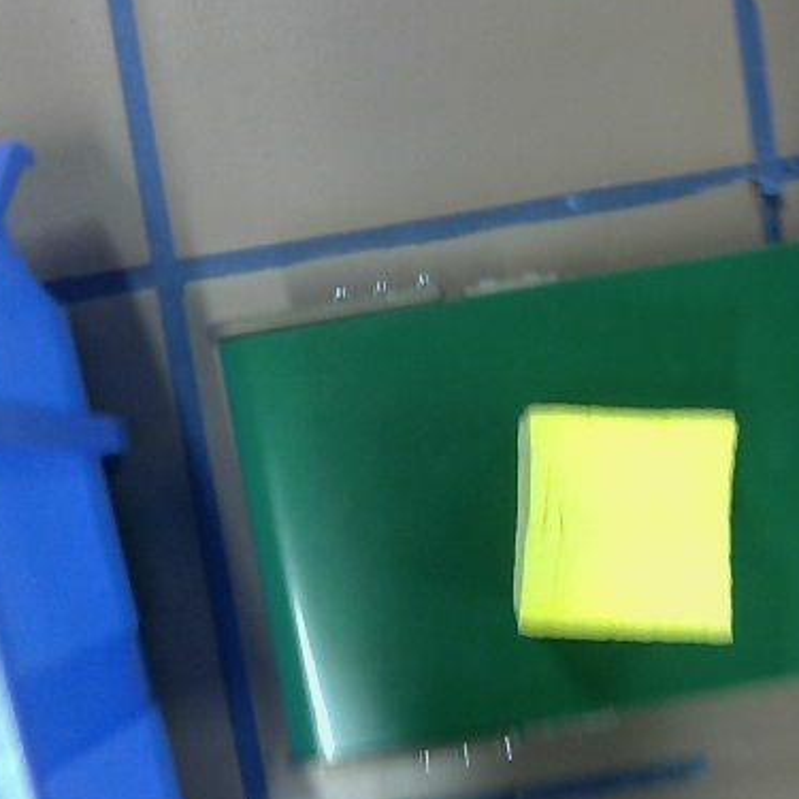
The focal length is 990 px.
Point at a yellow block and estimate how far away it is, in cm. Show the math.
Location: (625, 525)
Edges: (518, 521), (728, 527)
Apparent size = √((728 − 518)² + (527 − 521)²) = 210 px
Physical size ≈ 6.6 cm
Distance = focal length × physical size / apparent size = 990 × 6.6 / 210 = 31.1 cm
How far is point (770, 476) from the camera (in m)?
0.324
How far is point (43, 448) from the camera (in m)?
0.329
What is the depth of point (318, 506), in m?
0.326
